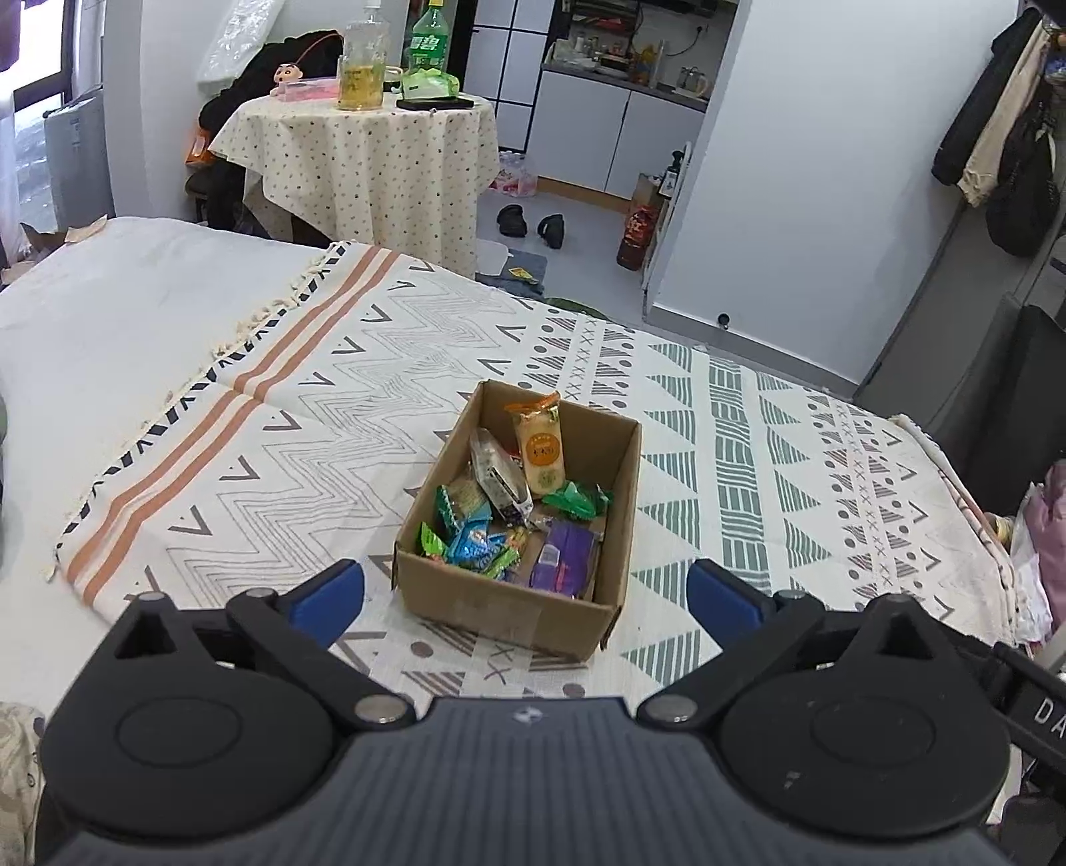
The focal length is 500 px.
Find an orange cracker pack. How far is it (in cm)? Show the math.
Pixel: (538, 448)
Edges: (533, 403), (553, 491)
Span in the image = √((553 - 533)² + (491 - 403)²) = 90 px
Real span ≈ 8.3 cm
Depth = focal length · real span / span in the image = 500 · 8.3 / 90 = 46.1 cm
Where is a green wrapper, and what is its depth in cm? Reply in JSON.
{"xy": [577, 500], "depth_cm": 43.3}
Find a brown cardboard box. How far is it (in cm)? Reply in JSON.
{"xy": [507, 600], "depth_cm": 30.7}
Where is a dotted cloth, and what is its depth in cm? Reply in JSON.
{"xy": [374, 160], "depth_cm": 74.2}
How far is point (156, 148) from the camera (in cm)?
98.6
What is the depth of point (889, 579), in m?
0.478
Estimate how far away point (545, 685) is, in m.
0.350
